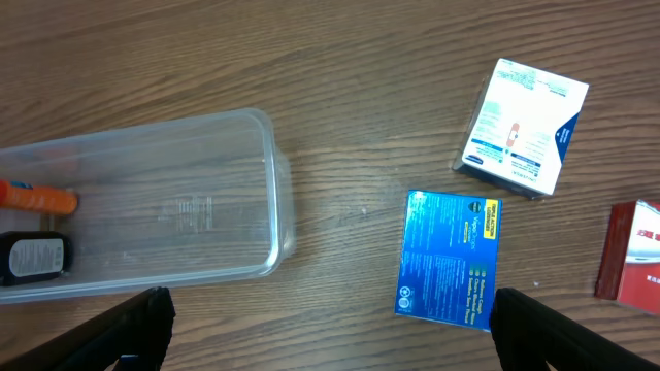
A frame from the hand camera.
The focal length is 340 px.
[request] How far is the spot at (558, 133) from the spot at (493, 114)? [centimetres] A rough figure will do. Format: JSON
[reply] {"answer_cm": 6}
[request] In three-dimensional space, how far apart are the spot at (414, 328) and the spot at (332, 306)? [centimetres] A rough figure will do. Format: JSON
[reply] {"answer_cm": 8}
[request] Q: distance between the spot at (452, 168) and the spot at (396, 102)? [centimetres] A rough figure will do. Format: JSON
[reply] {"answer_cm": 9}
[request] Which is closest to the camera between the spot at (558, 133) and the spot at (396, 102)? Format: JSON
[reply] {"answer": "spot at (558, 133)"}
[request] Say the depth of the spot at (332, 306). [centimetres] A rough figure will do. Format: JSON
[reply] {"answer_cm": 33}
[request] What depth would a depth sensor at the camera report for the spot at (358, 317)? [centimetres] A rough figure will do. Format: JSON
[reply] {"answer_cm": 32}
